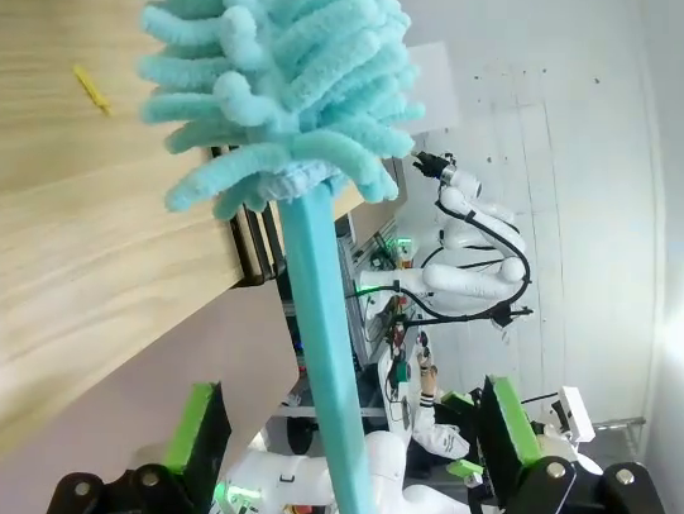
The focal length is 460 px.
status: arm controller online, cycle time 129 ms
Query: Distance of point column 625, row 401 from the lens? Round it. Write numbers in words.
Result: Eleven feet
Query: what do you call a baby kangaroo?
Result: a baby kangaroo is called a joey.
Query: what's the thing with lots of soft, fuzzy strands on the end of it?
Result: it's a duster.
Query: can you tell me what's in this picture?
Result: a fluffy teal duster is up close in front of a gripper with green pads, with a wooden tabletop and white robot arms in a white-walled room behind it.
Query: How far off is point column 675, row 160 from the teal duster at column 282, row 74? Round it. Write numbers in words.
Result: Eleven feet
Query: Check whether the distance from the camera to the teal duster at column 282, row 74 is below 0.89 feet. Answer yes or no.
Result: Yes
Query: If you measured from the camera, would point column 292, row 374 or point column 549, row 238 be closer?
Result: Point column 292, row 374
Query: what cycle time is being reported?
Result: the cycle time is 129 ms.
